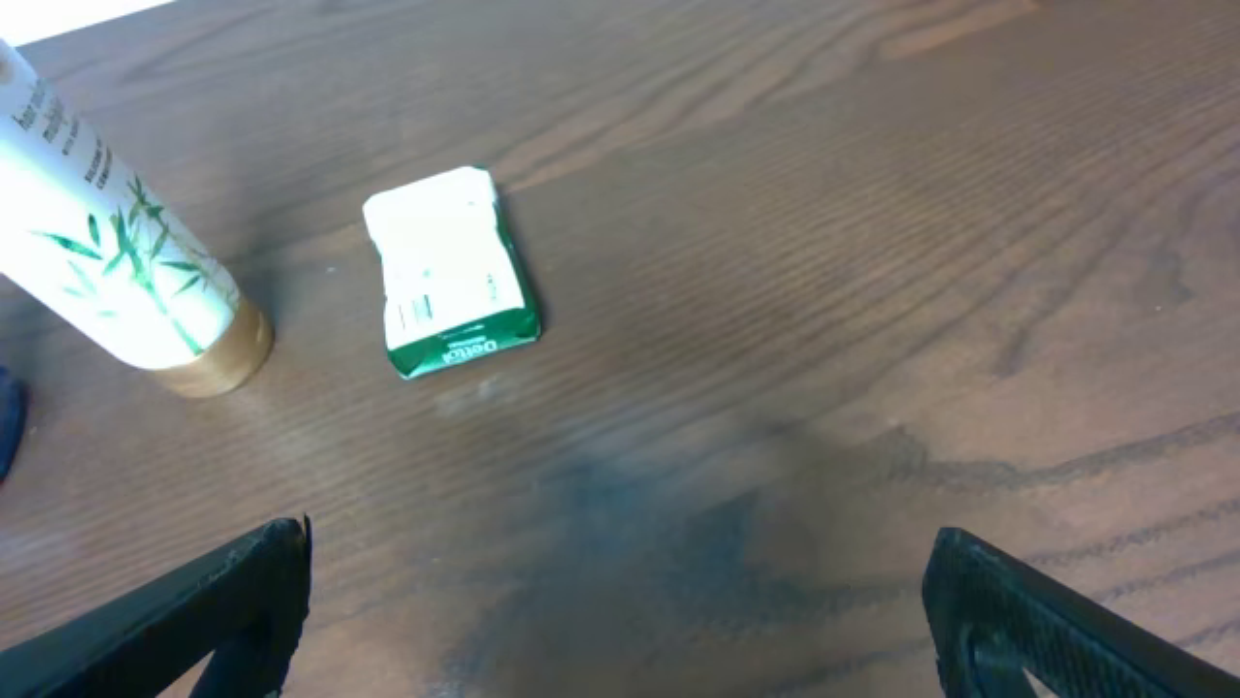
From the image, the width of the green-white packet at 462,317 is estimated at 5.1 centimetres.
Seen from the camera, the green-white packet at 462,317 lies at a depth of 23.3 centimetres.
